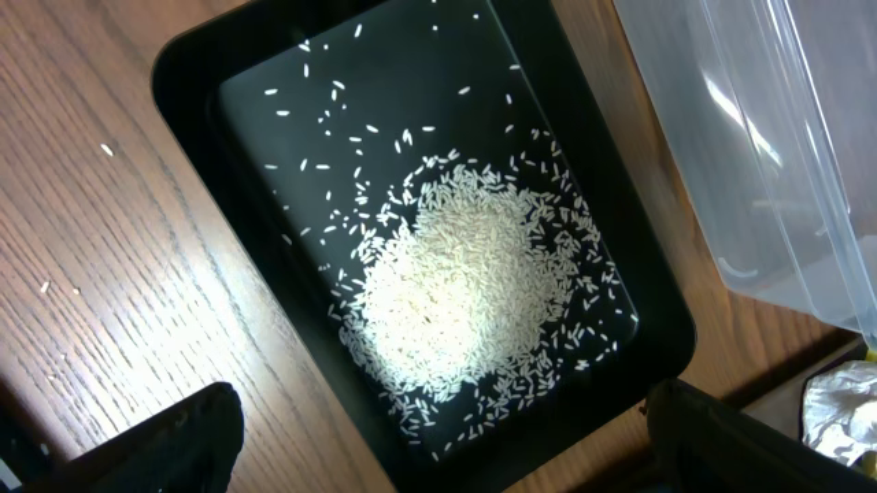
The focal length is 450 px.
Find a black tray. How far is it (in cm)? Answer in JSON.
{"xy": [211, 82], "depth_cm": 22.1}
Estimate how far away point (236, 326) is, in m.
0.24
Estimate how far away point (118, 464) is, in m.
0.06
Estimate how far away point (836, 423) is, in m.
0.29
